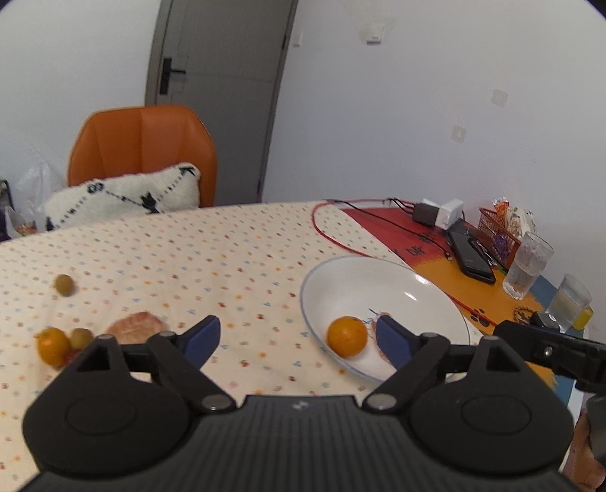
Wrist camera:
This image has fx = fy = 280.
Operator: Estimate how far from the lens the surface at <300, 485> is.
Robot: about 3.6 cm
Operator: For the surface at <382, 463> and the surface at <108, 103>, whose distance to the camera is larger?
Robot: the surface at <108, 103>
Operator: When you look at this picture and think about how far things are from the camera, which would you say is nearer, the surface at <82, 106> or the surface at <500, 184>?
Robot: the surface at <500, 184>
Operator: Which has the larger distance to the camera, the surface at <306, 82> or the surface at <255, 182>?
Robot: the surface at <255, 182>
Operator: How far is the surface at <108, 103> located from the surface at <82, 106>?
Robot: about 17.6 cm
Operator: how far away is the surface at <306, 82> from the surface at <300, 485>
Robot: about 175.1 cm
